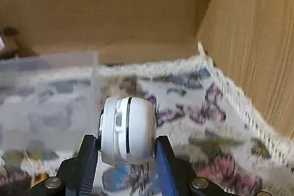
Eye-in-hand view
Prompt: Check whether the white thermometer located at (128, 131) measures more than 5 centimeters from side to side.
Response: no

